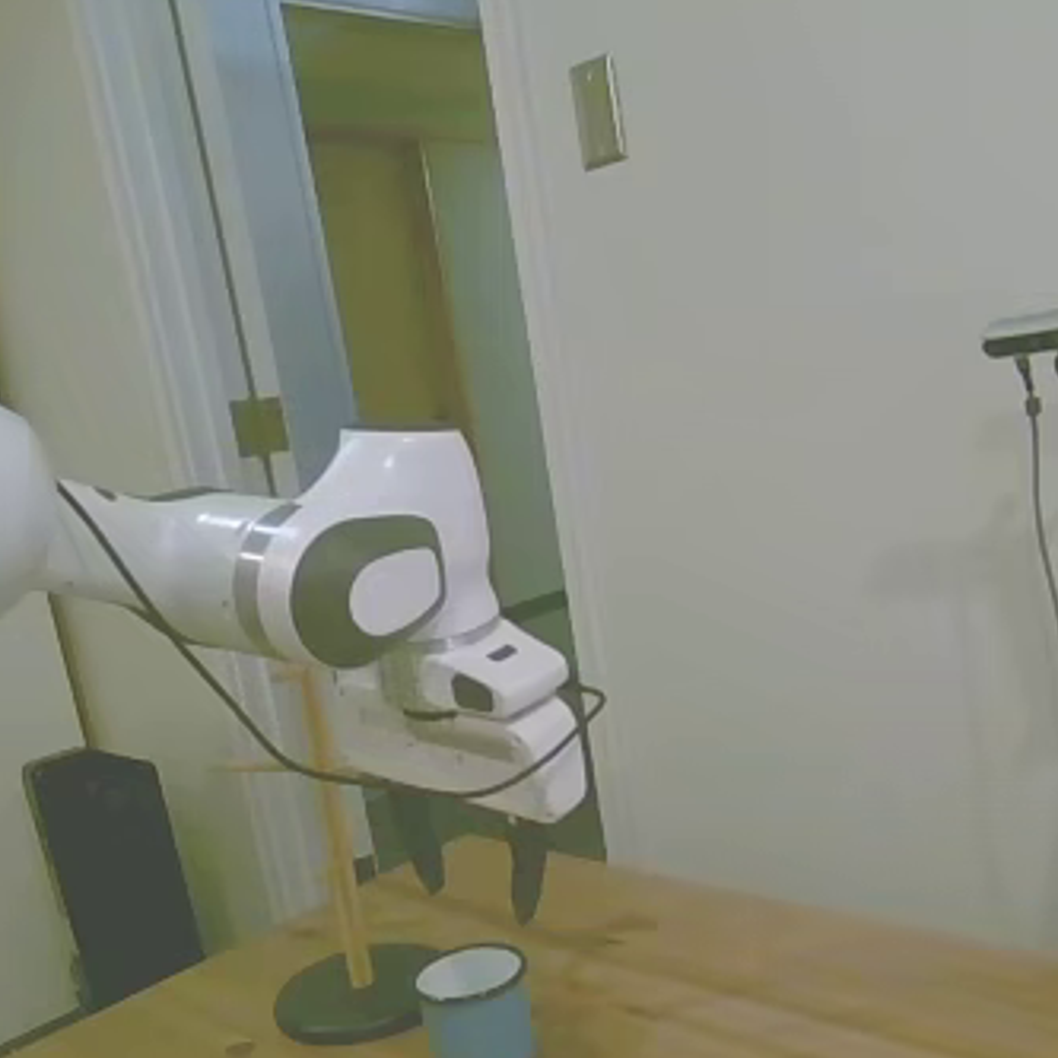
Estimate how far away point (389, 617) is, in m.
0.713
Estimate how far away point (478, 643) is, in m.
0.796
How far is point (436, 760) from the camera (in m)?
0.852
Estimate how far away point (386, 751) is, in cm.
88.1
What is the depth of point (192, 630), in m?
0.750
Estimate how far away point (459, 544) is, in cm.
76.8
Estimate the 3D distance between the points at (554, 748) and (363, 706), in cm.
16.6
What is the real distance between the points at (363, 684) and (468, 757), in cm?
9.9
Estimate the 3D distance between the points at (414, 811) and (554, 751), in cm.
16.3
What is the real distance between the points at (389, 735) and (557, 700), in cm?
14.1
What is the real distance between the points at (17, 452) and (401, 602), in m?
0.232
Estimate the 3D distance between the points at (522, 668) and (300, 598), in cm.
15.7
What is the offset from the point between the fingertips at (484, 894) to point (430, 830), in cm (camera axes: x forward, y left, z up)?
-0.1, 3.9, 4.6
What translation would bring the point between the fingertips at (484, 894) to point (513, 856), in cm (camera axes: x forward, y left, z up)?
-5.4, -2.7, 3.5
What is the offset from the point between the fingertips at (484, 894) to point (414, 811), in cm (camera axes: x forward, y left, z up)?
-0.9, 4.9, 6.1
